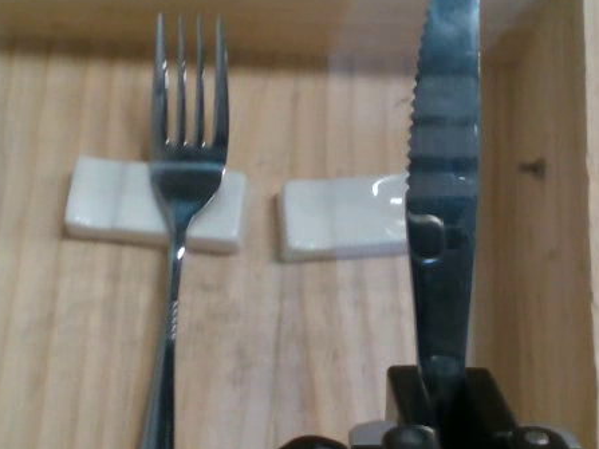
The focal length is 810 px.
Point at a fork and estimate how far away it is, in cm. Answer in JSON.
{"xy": [188, 168], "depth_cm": 33.7}
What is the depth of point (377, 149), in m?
0.358
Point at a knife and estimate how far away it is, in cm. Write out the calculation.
Position in the image: (446, 94)
Edges: (409, 185), (478, 189)
Size in the image = √((478 - 409)² + (189 - 185)²) = 69 px
Actual size ≈ 1.4 cm
Depth = focal length · actual size / size in the image = 810 · 1.4 / 69 = 16.4 cm
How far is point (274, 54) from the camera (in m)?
0.367
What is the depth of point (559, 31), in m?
0.305
